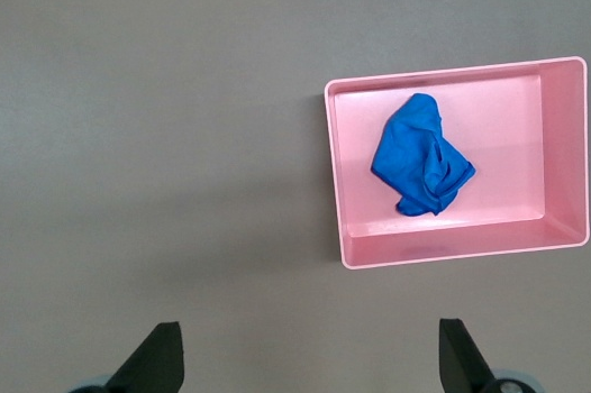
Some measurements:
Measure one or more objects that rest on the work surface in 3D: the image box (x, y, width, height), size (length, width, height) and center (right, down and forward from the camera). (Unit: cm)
1. pink plastic bin: [325, 57, 265, 211], [32.2, 24.7, 8.1], [21.0, -4.6, 56.8] cm

